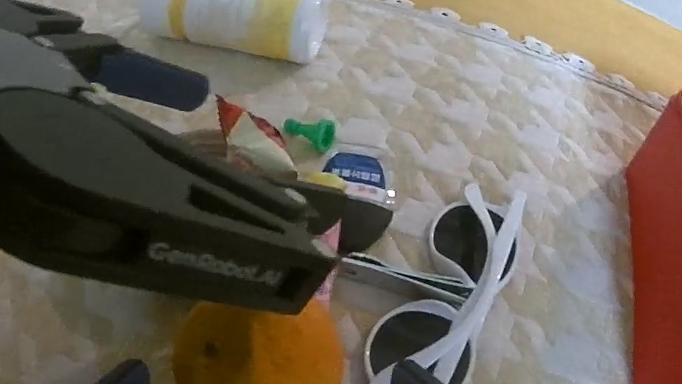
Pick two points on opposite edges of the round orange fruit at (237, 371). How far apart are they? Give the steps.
Physical span ≈ 5.0 cm
Edge pixels: (174, 372), (341, 371)
Apparent span = √((341 - 174)² + (372 - 371)²) = 167 px
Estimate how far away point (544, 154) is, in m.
0.259
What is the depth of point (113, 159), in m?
0.100
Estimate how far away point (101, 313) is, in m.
0.202
